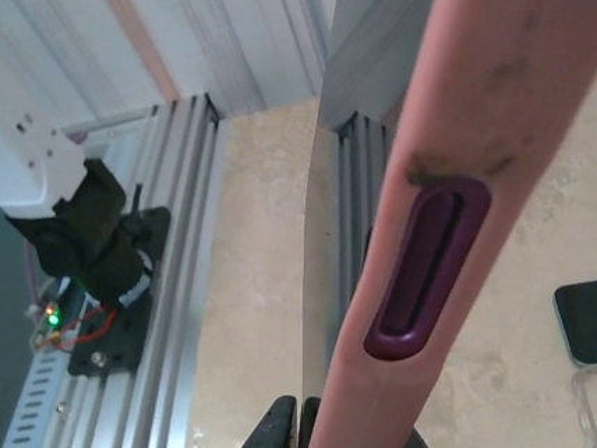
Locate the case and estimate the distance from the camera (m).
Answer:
[474, 117], 0.047 m

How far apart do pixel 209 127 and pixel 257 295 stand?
310 mm

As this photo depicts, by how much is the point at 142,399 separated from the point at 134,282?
12.1 centimetres

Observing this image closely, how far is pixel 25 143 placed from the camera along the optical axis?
16.65 inches

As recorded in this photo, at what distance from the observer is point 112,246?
1.722ft

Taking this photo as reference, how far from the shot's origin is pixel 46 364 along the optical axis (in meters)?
0.538

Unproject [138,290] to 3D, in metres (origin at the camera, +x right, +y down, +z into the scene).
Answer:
(-0.156, 0.066, 0.546)

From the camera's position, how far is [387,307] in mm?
58

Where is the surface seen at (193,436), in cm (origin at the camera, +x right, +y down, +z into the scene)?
(-8.4, 17.1, 44.1)

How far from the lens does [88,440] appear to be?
1.545ft

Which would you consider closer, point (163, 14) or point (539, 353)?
point (539, 353)

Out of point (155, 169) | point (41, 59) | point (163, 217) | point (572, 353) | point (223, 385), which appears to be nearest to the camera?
point (572, 353)

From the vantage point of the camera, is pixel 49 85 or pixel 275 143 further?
pixel 49 85

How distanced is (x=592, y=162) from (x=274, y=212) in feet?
1.032

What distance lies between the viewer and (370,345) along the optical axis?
61mm

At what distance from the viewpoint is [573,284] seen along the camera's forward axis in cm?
41.9

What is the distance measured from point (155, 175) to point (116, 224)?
17.6cm

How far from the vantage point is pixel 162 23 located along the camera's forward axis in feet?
2.311
